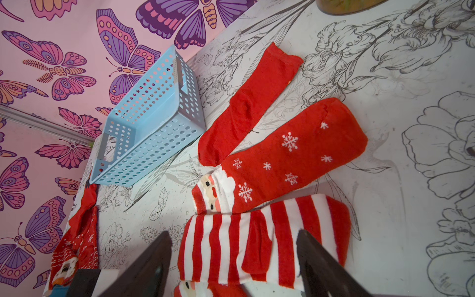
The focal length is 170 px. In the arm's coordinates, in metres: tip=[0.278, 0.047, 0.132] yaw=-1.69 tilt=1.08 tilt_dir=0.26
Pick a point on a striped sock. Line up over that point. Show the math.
Striped sock: pixel (256, 244)
Where the gripper would land: (293, 242)
Error right in the picture ≈ -0.043 m
Error up in the picture ≈ -0.002 m
Picture right, in the arm's axes = (cos(yaw), sin(yaw)) = (cos(-1.69), sin(-1.69)) = (-0.119, -0.993)
Picture up, in the arm's axes = (-sin(yaw), cos(yaw)) = (0.993, -0.119)
Move = error right × picture right + error up × picture up = -0.043 × (-0.119, -0.993) + (-0.002) × (0.993, -0.119) = (0.003, 0.043) m
New position = tip + move = (0.278, 0.047) + (0.003, 0.043) = (0.281, 0.090) m
Distance to move = √(0.003² + 0.043²) = 0.043 m
Lined up to begin with (within 0.02 m)? 0.043 ≥ 0.02, so no
